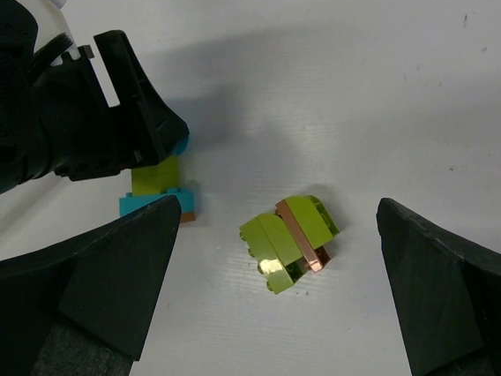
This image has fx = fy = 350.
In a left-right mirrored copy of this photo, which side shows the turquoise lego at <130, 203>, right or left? right
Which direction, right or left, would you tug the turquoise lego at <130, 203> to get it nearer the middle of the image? right
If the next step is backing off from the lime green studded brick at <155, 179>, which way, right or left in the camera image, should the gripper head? right
